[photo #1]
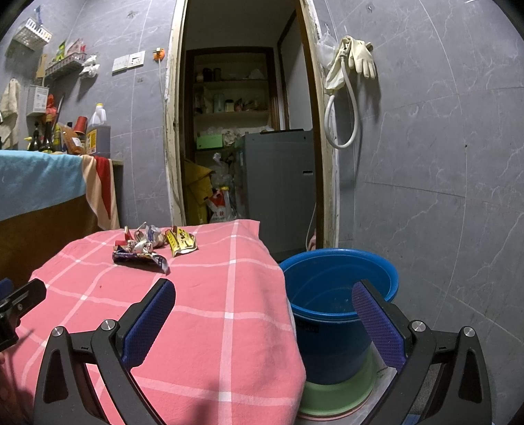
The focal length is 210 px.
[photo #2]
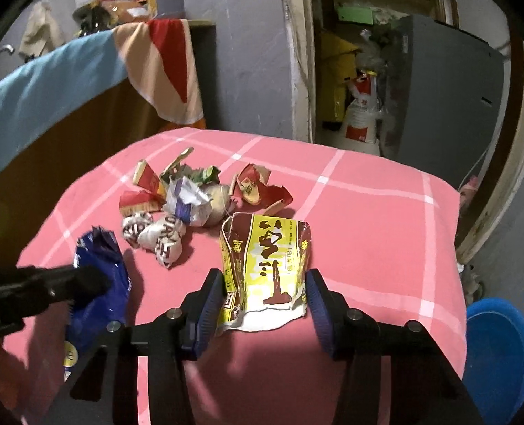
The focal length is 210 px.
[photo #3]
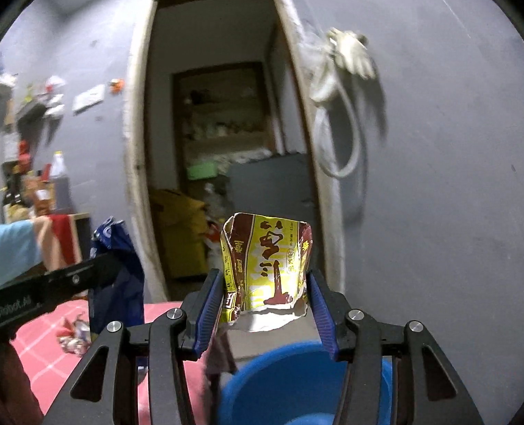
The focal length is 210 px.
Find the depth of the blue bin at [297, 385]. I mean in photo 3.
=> About 12.8 inches from the camera.
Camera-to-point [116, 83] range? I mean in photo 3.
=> About 23.1 inches.
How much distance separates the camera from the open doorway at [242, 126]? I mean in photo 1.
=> Around 81.4 inches.
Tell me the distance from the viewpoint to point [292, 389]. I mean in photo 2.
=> Close to 3.0 inches.
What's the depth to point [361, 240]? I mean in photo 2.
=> It's 5.5 inches away.
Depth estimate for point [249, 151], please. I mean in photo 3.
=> It's 78.0 inches away.
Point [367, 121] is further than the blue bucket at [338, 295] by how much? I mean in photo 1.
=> I'd say 10.3 inches.
